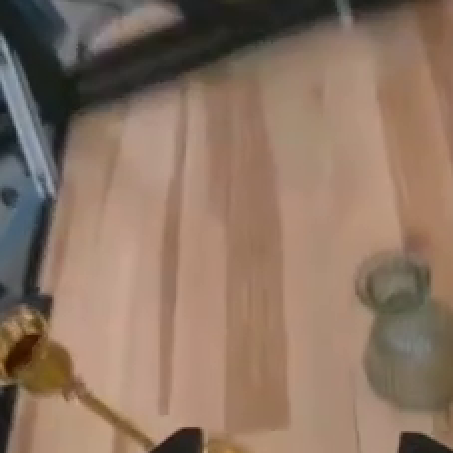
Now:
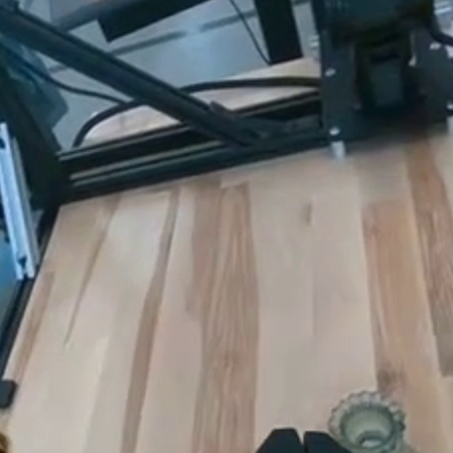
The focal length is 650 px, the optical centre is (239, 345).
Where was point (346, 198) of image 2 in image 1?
[358, 68]
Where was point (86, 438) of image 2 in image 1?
[125, 338]
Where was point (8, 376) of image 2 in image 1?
[44, 291]
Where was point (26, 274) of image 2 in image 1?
[48, 192]
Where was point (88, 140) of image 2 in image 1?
[90, 52]
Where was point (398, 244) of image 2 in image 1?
[416, 108]
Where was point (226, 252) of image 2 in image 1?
[241, 141]
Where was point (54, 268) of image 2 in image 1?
[74, 183]
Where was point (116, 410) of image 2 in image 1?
[150, 308]
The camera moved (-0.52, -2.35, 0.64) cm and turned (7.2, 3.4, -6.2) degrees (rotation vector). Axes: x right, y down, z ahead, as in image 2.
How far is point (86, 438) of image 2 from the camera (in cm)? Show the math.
In image 1: (125, 338)
Lens distortion: small
Without the rotation = (125, 338) rotated by (-7.2, -3.4, 6.2) degrees = (81, 406)
Parallax in y = 406 − 438 = -32 px
Pixels from centre = 406 − 345 = 61 px
Depth = (focal length × move down − pixels from centre × move ahead) / parallax = (650 × (-2.35) − 61 × 0.64) / (-32) = (-1527.5 − 39.04) / (-32) = -1566.54 / (-32) = 49.0 cm
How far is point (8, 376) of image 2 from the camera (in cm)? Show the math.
In image 1: (44, 291)
Lens distortion: small
Without the rotation = (44, 291) rotated by (-7.2, -3.4, 6.2) degrees = (5, 349)
Parallax in y = 349 − 376 = -27 px
Pixels from centre = 349 − 345 = 4 px
Depth = (focal length × move down − pixels from centre × move ahead) / parallax = (650 × (-2.35) − 4 × 0.64) / (-27) = (-1527.5 − 2.56) / (-27) = -1530.06 / (-27) = 56.7 cm
